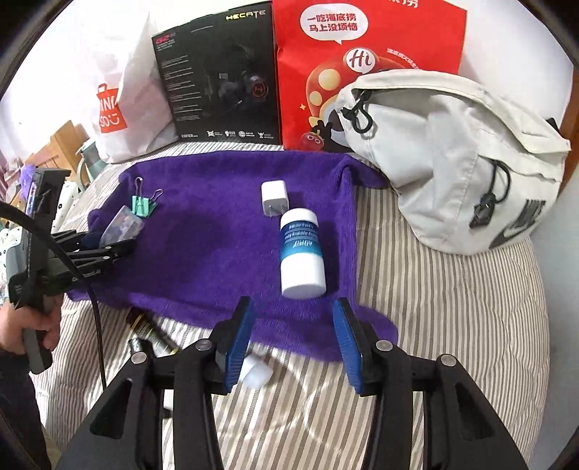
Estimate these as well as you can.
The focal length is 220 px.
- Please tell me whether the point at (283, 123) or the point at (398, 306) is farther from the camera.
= point at (283, 123)
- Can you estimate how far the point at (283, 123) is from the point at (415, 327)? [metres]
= 0.310
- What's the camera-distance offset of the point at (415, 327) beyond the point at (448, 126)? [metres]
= 0.050
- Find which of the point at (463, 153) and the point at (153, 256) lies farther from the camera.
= point at (153, 256)
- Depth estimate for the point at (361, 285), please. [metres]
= 0.202
